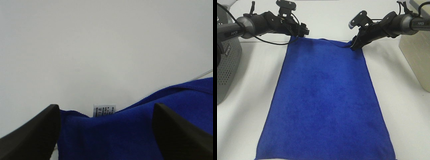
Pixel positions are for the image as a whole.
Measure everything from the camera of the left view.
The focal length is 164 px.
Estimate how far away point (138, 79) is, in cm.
25.1
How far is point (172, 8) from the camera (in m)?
0.37
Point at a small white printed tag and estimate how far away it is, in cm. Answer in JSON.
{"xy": [104, 110], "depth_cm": 21.5}
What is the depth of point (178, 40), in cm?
30.1
